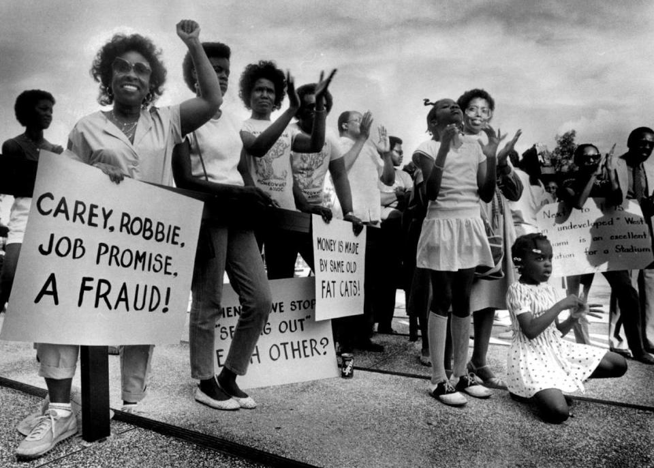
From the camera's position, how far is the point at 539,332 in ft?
9.46

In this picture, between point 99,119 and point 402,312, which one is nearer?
point 99,119

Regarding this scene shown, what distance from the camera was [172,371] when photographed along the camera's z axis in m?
3.54

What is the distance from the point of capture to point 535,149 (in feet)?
15.0

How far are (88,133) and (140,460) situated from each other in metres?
1.33

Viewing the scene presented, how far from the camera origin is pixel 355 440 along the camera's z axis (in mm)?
2279

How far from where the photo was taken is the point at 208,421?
8.11 ft

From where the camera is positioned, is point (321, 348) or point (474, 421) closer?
point (474, 421)

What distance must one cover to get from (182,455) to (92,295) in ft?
2.35

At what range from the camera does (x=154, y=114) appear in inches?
92.8

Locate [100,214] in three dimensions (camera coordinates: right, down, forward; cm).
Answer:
(-86, -7, 195)

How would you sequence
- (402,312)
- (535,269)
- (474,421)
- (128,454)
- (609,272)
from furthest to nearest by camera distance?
1. (402,312)
2. (609,272)
3. (535,269)
4. (474,421)
5. (128,454)

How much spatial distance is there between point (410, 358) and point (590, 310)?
1.67 m

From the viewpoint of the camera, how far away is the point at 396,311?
750 cm

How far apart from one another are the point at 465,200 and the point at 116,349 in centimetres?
297

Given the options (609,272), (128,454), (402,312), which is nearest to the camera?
(128,454)

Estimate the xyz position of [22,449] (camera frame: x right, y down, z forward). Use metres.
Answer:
(-1.14, 0.81, 1.93)

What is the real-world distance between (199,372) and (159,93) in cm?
144

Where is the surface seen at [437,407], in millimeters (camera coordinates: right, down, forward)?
(610, 955, 2824)

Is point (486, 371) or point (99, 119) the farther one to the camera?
point (486, 371)

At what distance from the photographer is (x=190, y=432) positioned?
2227 mm

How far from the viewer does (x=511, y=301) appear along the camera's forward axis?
3.05m

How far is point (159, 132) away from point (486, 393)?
7.62ft
